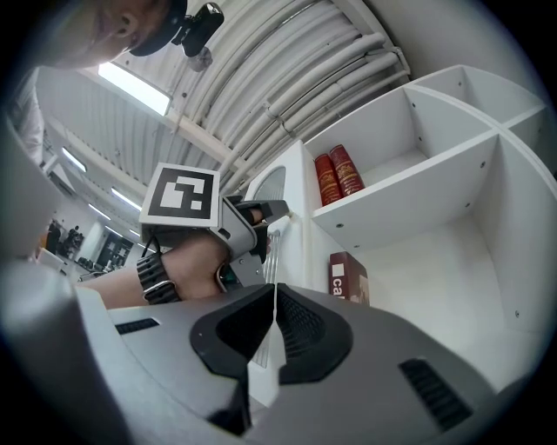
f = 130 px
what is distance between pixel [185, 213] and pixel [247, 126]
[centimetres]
152

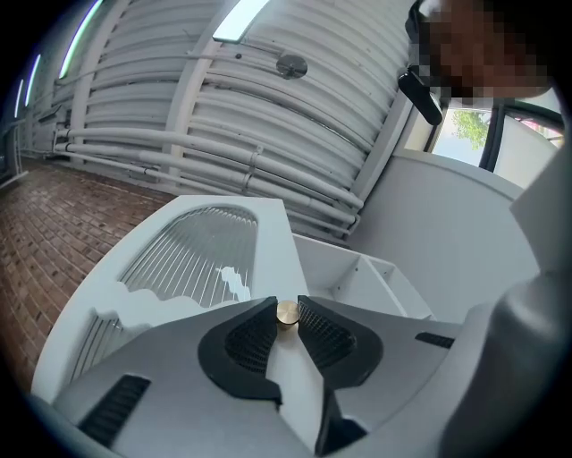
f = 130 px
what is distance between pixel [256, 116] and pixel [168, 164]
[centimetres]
81

